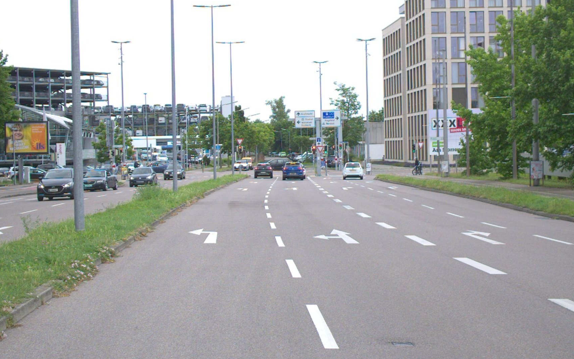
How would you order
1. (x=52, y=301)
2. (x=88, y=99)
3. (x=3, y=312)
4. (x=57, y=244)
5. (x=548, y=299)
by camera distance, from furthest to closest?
(x=88, y=99)
(x=57, y=244)
(x=548, y=299)
(x=52, y=301)
(x=3, y=312)

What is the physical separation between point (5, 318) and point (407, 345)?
3396mm

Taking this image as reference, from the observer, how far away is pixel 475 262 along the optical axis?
60.0 ft

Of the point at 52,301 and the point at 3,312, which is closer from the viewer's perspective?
the point at 3,312

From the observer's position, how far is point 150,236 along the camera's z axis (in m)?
23.4

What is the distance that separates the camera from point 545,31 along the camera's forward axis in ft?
181

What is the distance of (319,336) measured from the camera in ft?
33.3

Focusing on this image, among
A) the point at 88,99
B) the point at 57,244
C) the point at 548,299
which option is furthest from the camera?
the point at 88,99

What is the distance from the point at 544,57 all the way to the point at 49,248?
42997mm

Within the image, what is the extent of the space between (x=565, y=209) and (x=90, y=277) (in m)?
23.2

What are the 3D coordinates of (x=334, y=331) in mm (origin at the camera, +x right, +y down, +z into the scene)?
(430, 1378, 10468)

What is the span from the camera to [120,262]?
17.4 metres

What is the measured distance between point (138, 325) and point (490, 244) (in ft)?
42.3

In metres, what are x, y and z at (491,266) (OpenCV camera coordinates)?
(3.13, 1.32, 17.61)

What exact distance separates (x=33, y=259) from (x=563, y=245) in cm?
1125

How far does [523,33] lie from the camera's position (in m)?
64.4

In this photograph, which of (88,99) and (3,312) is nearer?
(3,312)

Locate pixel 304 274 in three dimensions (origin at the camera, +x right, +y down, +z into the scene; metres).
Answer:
(0.24, 1.31, 15.84)

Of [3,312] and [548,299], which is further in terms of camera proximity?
[548,299]

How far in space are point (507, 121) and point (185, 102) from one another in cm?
2486

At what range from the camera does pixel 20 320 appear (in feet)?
34.4

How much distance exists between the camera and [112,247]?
18399 millimetres

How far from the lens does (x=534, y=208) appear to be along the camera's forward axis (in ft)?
127
